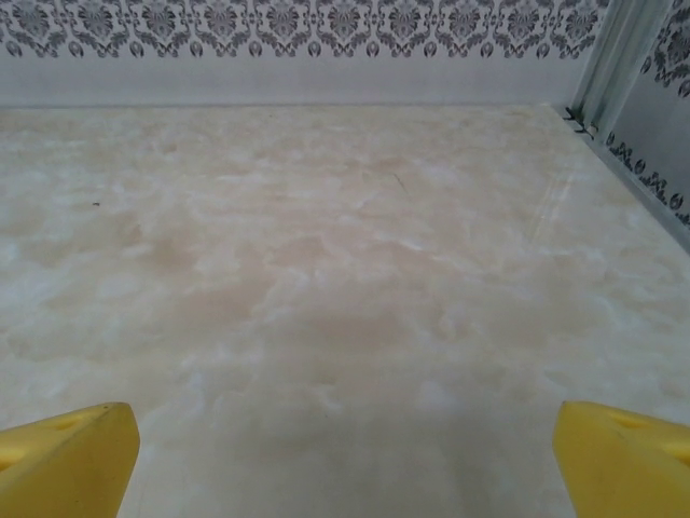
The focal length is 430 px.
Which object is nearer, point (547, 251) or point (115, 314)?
point (115, 314)

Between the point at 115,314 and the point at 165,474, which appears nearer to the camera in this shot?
the point at 165,474

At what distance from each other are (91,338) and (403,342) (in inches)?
6.48

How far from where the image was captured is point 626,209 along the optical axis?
0.32m

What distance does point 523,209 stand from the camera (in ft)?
1.03

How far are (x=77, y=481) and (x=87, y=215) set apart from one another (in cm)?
27.0

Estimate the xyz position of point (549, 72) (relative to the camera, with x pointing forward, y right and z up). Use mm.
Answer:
(459, 223, 208)

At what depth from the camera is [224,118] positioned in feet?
1.34

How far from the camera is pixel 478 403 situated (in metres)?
0.20

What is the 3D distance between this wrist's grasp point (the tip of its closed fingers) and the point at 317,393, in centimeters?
11.2

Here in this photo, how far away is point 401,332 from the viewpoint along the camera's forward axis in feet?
0.75

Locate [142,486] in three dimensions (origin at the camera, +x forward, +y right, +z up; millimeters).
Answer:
(170, -82, -90)

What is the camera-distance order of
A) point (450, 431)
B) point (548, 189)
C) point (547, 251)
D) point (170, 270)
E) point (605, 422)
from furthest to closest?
point (548, 189), point (547, 251), point (170, 270), point (450, 431), point (605, 422)

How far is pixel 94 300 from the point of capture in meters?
0.24

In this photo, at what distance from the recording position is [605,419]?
79mm

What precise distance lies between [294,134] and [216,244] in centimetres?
15.7

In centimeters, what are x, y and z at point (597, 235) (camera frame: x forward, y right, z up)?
(29.3, 17.6, 1.9)

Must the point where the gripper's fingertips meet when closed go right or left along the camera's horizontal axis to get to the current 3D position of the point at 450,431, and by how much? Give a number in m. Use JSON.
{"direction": "right", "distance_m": 0.046}

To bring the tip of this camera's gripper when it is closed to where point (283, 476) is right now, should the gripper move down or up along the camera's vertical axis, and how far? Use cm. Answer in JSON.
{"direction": "down", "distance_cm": 5.3}

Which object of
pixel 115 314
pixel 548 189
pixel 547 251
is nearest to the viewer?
pixel 115 314

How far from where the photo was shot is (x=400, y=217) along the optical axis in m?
0.30

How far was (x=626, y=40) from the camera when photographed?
42.2cm

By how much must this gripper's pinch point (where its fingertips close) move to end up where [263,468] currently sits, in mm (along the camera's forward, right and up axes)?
(83, -35, -50)

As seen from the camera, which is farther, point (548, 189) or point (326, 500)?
point (548, 189)

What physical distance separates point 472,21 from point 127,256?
15.41 inches

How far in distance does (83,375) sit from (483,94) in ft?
1.49

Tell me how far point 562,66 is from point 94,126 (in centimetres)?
48.1
